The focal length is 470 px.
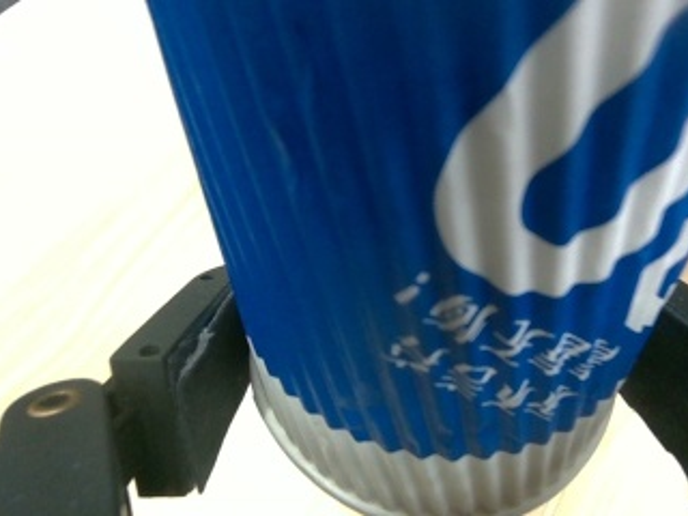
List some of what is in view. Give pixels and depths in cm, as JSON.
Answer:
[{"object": "cup", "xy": [433, 216], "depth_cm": 4.3}]

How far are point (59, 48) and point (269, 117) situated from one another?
41.7cm

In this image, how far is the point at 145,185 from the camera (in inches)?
12.80

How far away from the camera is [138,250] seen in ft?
1.007

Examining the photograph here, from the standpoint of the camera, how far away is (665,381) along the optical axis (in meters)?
0.070

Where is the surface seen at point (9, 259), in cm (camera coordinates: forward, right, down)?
(30.6, -20.6, 0.1)

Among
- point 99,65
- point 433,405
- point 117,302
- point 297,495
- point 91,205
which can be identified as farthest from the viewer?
point 99,65

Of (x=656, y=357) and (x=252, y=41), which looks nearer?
(x=252, y=41)

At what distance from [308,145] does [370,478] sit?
54 mm

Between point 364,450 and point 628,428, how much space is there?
257mm

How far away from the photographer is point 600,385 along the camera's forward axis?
62mm

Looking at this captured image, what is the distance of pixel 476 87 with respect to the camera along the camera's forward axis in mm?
35

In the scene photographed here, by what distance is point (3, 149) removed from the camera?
0.338m

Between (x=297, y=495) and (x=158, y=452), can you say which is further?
(x=297, y=495)

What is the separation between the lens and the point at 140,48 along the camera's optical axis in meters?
0.373

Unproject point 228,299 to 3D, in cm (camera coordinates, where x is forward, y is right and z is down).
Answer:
(8.2, -2.0, 0.7)

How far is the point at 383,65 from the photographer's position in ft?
0.118
